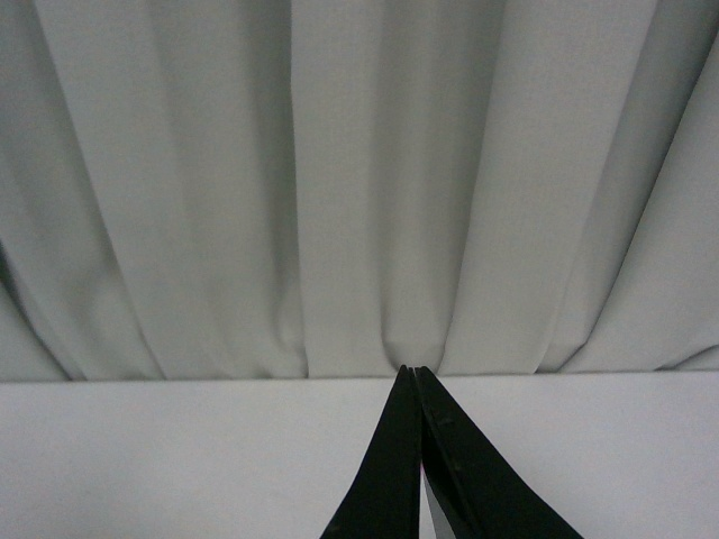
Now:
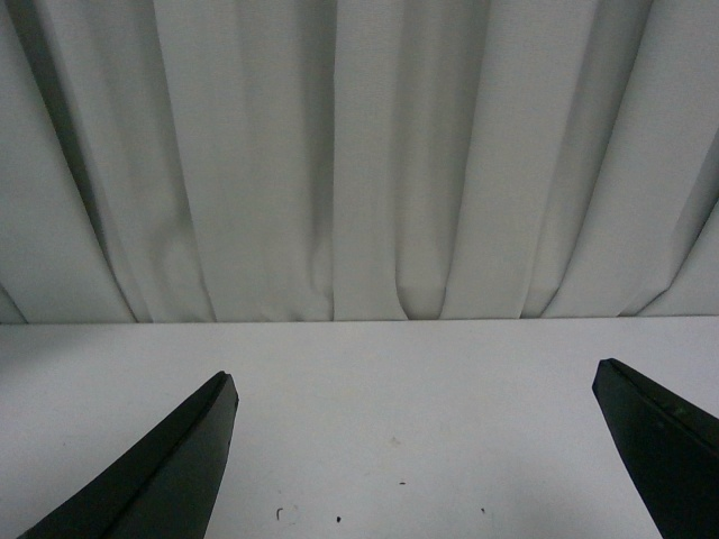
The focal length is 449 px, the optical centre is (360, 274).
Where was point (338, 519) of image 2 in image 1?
out of view
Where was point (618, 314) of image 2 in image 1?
[655, 369]
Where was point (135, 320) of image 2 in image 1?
[67, 378]
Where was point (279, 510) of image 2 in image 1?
out of view
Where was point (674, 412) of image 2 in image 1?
on the gripper
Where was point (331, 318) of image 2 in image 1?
[306, 375]
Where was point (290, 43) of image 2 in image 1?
[227, 35]
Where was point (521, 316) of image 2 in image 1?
[537, 371]
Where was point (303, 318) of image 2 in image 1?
[272, 375]
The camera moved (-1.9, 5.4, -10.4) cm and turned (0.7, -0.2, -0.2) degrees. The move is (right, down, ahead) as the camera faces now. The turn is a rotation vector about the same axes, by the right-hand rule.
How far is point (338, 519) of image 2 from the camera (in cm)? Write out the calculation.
Same point in image 1: out of view, so can't triangulate
Depth by eye ≈ 34.3 cm
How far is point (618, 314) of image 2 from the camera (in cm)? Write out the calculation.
Same point in image 1: (655, 369)
Lens distortion: small
Without the rotation = (655, 369) rotated by (-0.7, 0.2, 0.2) degrees = (658, 376)
Parallax in y = 376 - 314 = 62 px
Pixels from centre = 376 - 274 = 102 px
Depth = (focal length · move down - pixels from centre · move ahead) / parallax = (449 · 5.4 - 102 · (-10.4)) / 62 = (2424.6 - (-1060.8)) / 62 = 3485.4 / 62 = 56.2 cm
